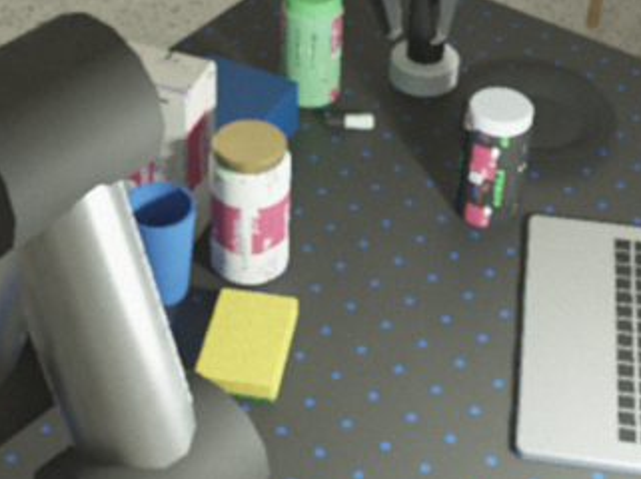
(1) What distance is the jar at <248, 200> from the camera at?
Solution: 1.31 m, roughly.
(2) Between the point at <542, 420> and the point at <612, 102>, what's closest to the camera?
Solution: That would be the point at <542, 420>.
(3) Who's closer to the camera, the cup at <164, 242> or the point at <8, 298>?
Solution: That would be the point at <8, 298>.
(4) distance from camera to the sponge at <248, 344>?
Solution: I'd say 1.30 m.
(5) What is the distance between the sponge at <248, 344> and the cup at <164, 242>, measured point to point?
Solution: Somewhere around 0.12 m.
(6) Please verify whether the lens is less than 0.86 m from the point at <230, 72>. True or false?
Solution: False
